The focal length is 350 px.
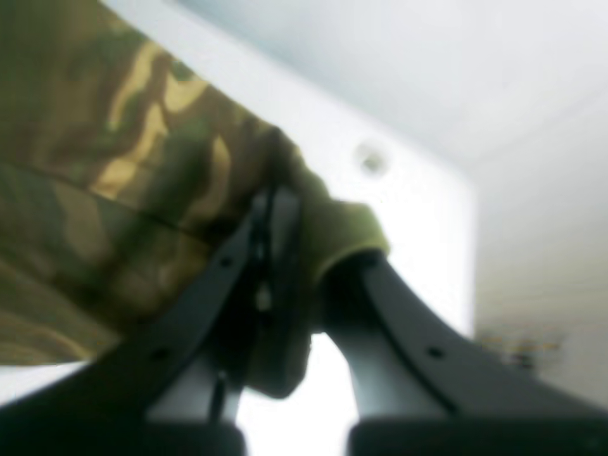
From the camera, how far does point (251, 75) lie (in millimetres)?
492

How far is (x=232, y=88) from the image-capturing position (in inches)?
18.56

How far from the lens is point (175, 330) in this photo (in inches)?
2.52

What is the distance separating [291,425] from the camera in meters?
0.364

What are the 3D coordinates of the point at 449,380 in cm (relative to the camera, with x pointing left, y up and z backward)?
(-2.2, -2.3, -5.3)

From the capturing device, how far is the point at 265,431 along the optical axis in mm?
352

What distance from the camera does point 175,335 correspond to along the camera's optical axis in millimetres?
62

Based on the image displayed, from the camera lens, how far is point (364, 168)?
1.759 ft

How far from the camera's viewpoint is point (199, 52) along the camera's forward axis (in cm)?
46.5

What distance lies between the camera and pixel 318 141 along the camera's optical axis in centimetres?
51.0
